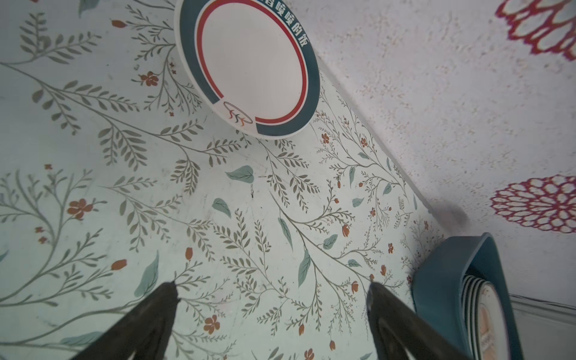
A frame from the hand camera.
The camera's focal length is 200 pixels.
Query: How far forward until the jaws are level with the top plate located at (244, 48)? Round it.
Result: 21 cm.
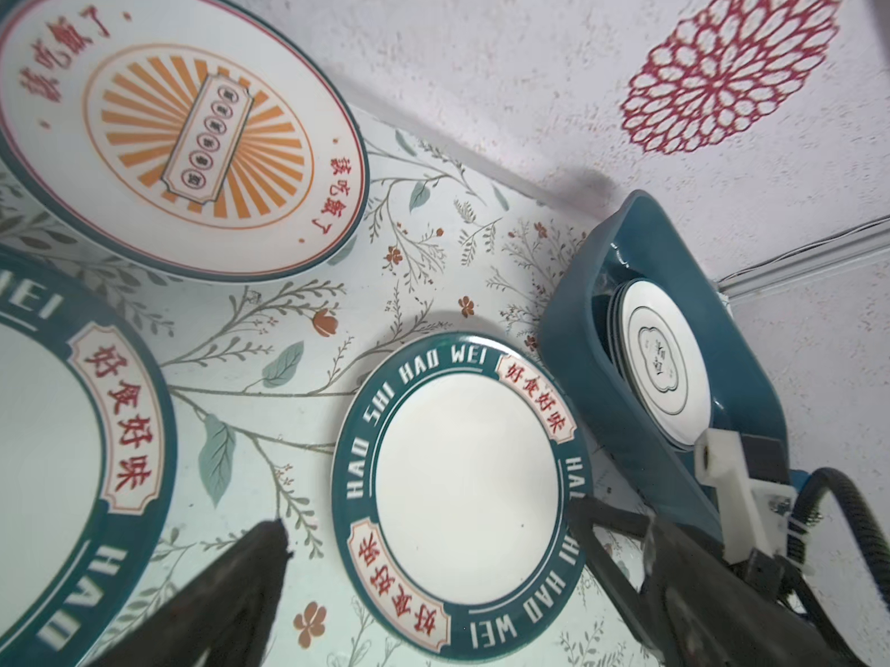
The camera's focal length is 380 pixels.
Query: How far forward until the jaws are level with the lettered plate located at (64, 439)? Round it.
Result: 6 cm.
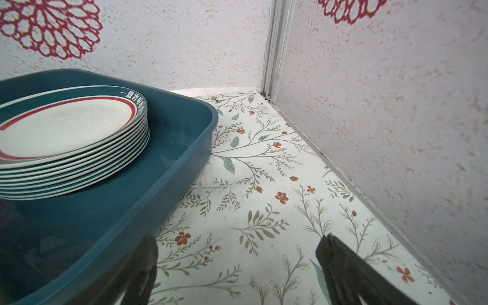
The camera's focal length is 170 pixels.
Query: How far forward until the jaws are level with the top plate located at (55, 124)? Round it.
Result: 16 cm.
